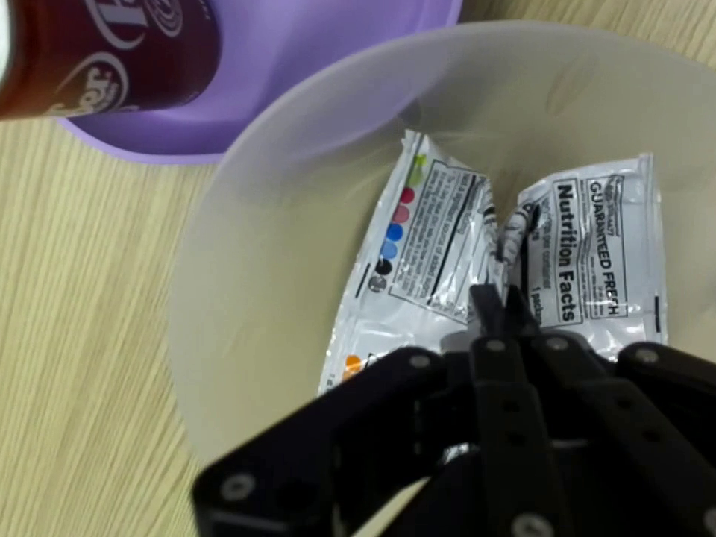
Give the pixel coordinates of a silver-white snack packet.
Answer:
[452,253]

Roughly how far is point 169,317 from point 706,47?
212 mm

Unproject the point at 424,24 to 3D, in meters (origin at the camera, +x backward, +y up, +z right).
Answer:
(-0.210, 0.095, 0.026)

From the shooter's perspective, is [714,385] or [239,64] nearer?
[714,385]

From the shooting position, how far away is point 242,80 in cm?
23.4

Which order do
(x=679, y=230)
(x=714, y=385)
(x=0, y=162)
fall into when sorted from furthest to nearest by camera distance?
(x=0, y=162)
(x=679, y=230)
(x=714, y=385)

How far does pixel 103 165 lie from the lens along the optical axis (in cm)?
26.4

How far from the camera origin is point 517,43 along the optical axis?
0.134 m

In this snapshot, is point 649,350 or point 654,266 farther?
point 654,266

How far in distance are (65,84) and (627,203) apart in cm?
16.9

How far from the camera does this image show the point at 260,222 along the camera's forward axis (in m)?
0.189

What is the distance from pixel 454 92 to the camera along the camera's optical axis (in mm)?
182

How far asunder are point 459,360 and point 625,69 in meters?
0.086

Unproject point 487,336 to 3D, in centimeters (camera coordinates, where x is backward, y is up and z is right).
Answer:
(-12.6, -1.6, 3.0)

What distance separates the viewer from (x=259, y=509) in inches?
3.22

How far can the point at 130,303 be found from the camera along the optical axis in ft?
0.931

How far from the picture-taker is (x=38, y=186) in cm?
27.6

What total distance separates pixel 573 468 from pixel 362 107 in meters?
0.125
